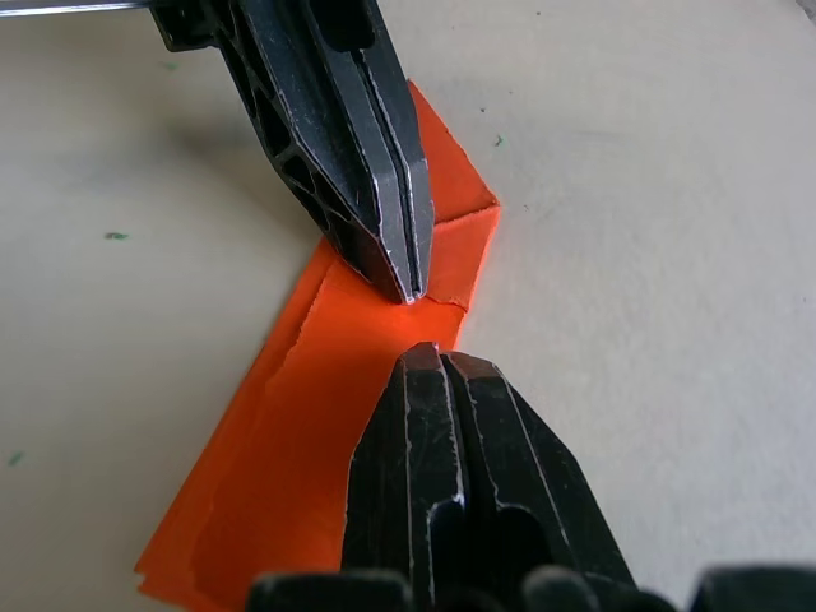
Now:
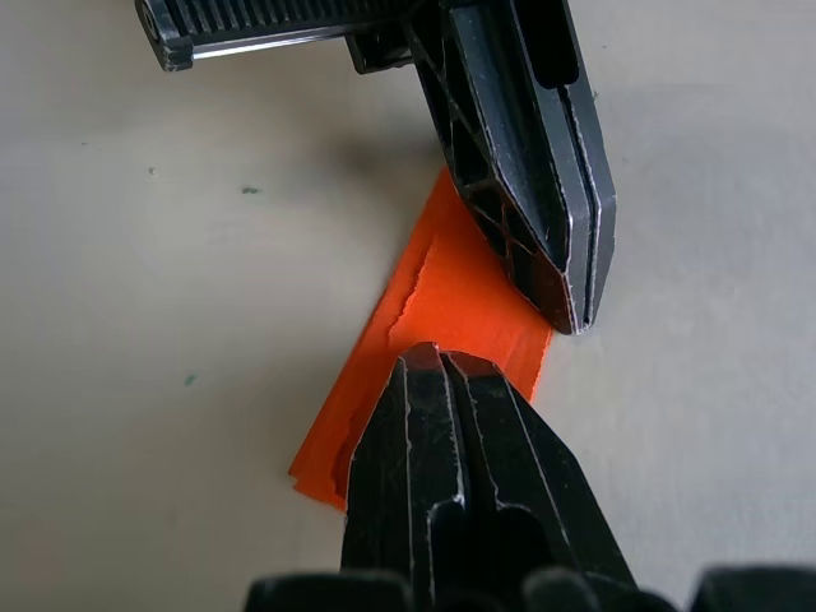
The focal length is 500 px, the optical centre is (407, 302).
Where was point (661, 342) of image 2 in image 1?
hidden
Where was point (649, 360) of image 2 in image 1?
hidden
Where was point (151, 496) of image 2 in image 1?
out of view
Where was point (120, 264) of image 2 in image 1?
out of view
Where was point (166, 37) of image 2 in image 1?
moved
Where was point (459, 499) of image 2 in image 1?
on the gripper
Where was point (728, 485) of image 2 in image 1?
hidden
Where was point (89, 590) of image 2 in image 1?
out of view
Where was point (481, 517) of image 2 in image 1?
on the gripper
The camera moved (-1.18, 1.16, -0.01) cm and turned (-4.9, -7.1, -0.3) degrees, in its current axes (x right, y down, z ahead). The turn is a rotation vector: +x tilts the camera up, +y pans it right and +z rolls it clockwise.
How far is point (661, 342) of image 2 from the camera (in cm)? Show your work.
In image 1: hidden, so can't triangulate
Estimated depth ~ 11.9 cm
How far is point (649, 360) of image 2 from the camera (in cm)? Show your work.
In image 1: hidden, so can't triangulate
Estimated depth ~ 11.7 cm
